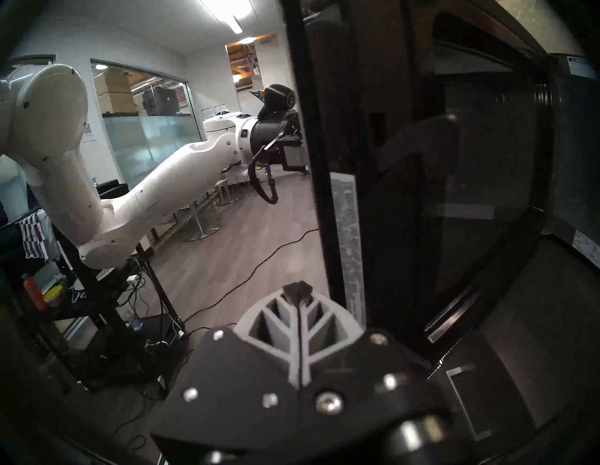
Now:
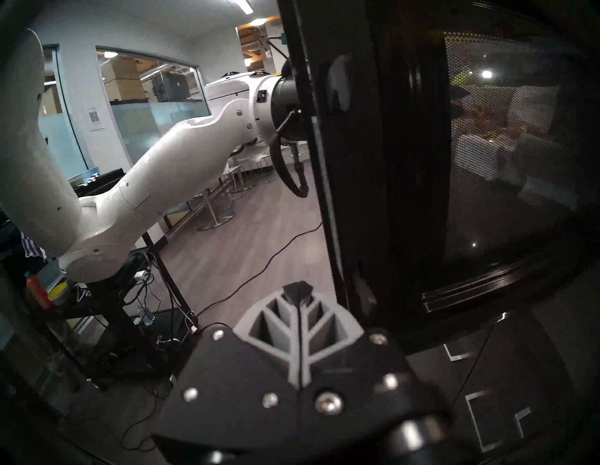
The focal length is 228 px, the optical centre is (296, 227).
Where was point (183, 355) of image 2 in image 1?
[173, 357]
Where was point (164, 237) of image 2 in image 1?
[150, 248]
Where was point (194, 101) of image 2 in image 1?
[182, 115]
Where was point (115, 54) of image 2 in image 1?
[107, 67]
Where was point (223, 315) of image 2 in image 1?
[209, 321]
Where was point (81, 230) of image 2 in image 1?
[102, 225]
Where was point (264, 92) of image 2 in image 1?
[246, 131]
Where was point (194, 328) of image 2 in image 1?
[181, 333]
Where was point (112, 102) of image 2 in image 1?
[104, 115]
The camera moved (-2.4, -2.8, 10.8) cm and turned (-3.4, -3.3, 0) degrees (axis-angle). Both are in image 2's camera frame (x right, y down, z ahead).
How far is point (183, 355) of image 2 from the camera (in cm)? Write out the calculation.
In image 1: (173, 357)
Lens distortion: too large to triangulate
Estimated depth: about 115.8 cm
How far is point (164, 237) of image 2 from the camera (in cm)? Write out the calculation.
In image 1: (150, 248)
Lens distortion: too large to triangulate
Estimated depth: about 286.7 cm
